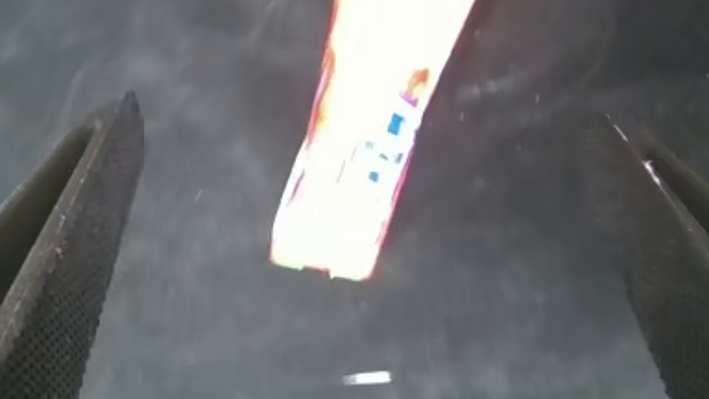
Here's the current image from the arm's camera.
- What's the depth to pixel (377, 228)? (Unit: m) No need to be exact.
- 0.16m.
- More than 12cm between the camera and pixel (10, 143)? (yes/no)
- Yes.
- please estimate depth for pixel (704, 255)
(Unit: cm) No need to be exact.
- 9cm.
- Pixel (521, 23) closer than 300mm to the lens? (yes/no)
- Yes.
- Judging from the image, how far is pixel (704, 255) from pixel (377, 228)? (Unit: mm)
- 79mm.
